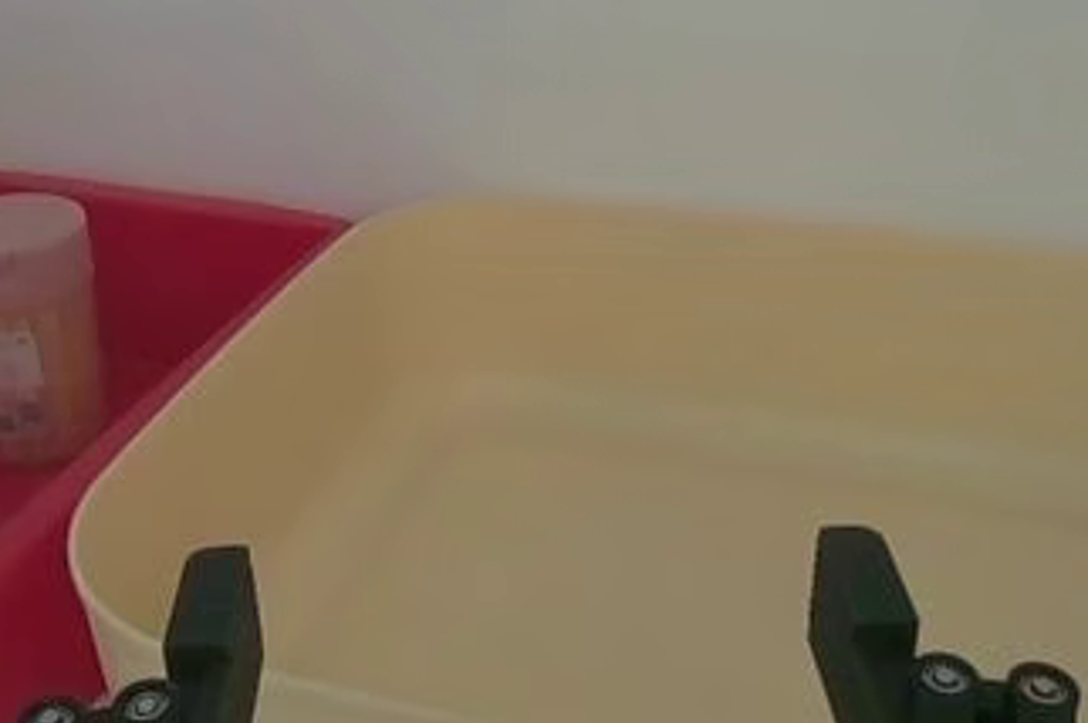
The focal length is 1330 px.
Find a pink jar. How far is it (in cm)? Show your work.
Location: (8, 255)
Edges: (2, 198), (39, 459)
Apparent size = √((39 − 2)² + (459 − 198)²) = 264 px
True size ≈ 8.8 cm
Depth = focal length × true size / apparent size = 1330 × 8.8 / 264 = 44.3 cm
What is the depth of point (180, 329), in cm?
49.8
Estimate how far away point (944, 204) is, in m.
0.431
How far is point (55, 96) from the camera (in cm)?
51.0
